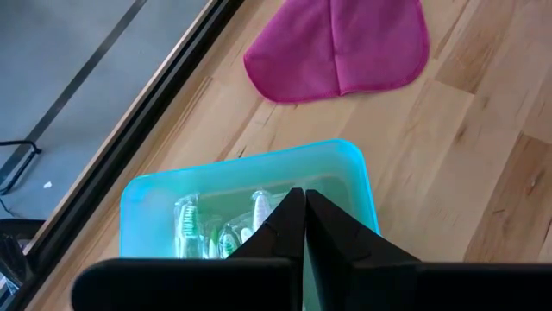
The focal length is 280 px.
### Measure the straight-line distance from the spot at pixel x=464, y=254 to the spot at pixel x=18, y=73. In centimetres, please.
230.7 cm

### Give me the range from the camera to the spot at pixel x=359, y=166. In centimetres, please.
19.7 cm

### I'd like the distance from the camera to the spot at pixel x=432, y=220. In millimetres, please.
233 mm

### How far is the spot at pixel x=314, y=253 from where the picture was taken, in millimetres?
87 mm

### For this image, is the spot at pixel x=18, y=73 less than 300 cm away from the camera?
yes

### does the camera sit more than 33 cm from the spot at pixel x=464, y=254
no

